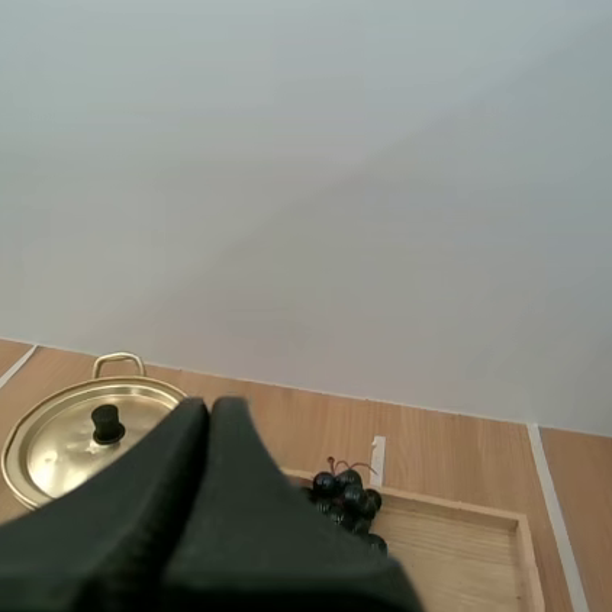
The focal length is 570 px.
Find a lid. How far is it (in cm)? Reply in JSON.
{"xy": [77, 431], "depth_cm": 49.4}
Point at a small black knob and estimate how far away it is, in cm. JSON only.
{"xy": [109, 431], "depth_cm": 47.6}
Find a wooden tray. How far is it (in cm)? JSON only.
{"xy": [464, 554], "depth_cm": 46.4}
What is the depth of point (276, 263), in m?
0.602
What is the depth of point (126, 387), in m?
0.554
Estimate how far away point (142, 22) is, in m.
0.505
